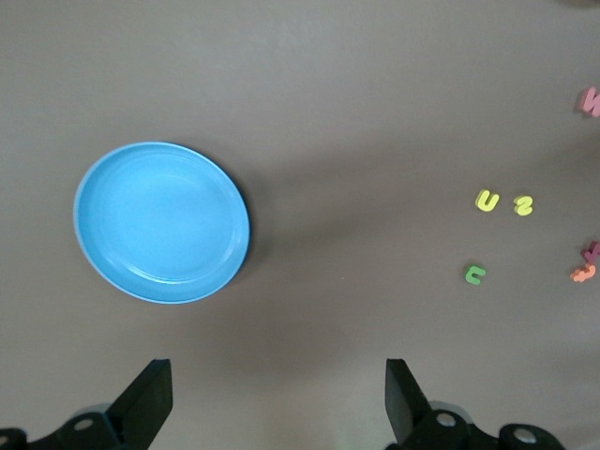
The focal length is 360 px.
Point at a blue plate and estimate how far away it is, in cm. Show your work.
Position in the image: (161, 220)
Edge pixels: (80, 182), (241, 262)
Apparent size = √((241 − 80)² + (262 − 182)²) = 180 px
Physical size ≈ 19.7 cm
Depth = focal length × physical size / apparent size = 360 × 19.7 / 180 = 39.4 cm
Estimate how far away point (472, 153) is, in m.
0.434
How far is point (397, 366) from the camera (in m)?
0.139
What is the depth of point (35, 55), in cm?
37.5
